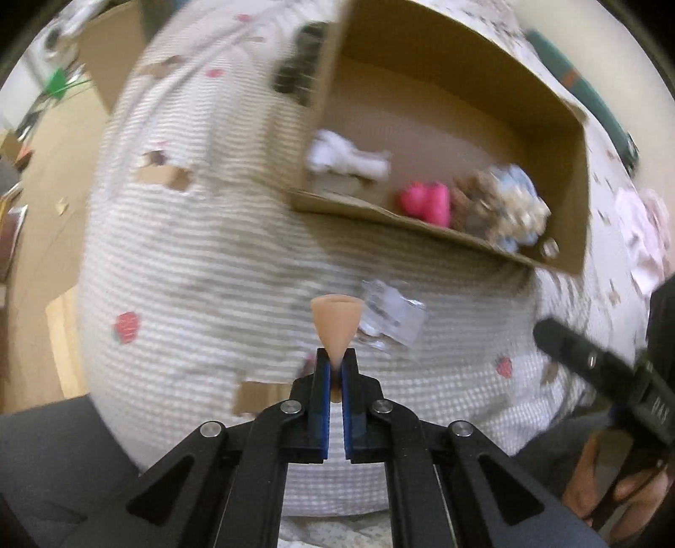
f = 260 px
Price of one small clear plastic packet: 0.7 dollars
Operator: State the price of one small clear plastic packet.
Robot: 0.7 dollars
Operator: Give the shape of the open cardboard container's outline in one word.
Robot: Rectangular
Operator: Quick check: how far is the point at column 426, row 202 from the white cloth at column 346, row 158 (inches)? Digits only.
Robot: 2.9
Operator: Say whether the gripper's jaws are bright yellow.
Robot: No, they're black.
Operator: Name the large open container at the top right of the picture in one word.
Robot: Box
